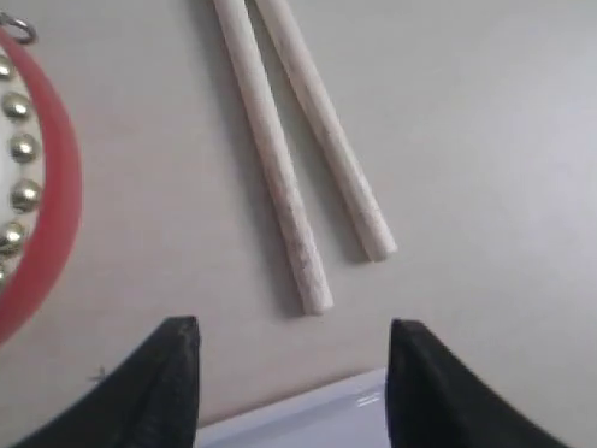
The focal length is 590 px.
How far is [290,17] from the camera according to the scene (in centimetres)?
29.0

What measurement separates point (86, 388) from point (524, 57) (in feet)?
0.917

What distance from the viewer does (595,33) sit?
1.138 feet

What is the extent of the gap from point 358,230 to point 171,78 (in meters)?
0.114

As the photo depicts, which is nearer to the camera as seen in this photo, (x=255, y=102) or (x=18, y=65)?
(x=18, y=65)

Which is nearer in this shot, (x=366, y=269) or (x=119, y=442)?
(x=119, y=442)

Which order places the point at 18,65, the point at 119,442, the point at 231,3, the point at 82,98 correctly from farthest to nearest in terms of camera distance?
the point at 231,3, the point at 82,98, the point at 18,65, the point at 119,442

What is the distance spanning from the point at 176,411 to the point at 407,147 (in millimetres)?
228

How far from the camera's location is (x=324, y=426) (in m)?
0.276

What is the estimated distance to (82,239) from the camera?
9.96 inches

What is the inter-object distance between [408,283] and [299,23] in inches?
5.54

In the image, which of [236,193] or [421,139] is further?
[421,139]

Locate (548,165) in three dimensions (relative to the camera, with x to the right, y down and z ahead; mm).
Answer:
(138, -32, 328)

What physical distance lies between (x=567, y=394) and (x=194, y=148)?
23.2cm

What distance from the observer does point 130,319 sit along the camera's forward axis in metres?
0.256

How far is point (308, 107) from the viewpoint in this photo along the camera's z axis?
28.9 centimetres

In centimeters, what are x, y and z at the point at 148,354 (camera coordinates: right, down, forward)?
(-2.4, 2.1, 9.7)

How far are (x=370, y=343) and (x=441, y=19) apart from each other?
0.175m

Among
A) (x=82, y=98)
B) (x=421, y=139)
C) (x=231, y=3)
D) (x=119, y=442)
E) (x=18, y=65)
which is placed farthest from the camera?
(x=421, y=139)

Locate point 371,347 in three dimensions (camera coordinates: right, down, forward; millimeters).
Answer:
(35, 59, 287)

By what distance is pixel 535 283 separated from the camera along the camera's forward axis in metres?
0.319

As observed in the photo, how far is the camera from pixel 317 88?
29.0 centimetres

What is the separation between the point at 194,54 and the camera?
275 mm
